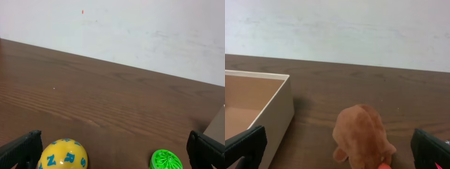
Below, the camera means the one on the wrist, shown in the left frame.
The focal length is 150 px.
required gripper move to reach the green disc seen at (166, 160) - Right 8.7 cm, down 14.6 cm, forward 9.6 cm
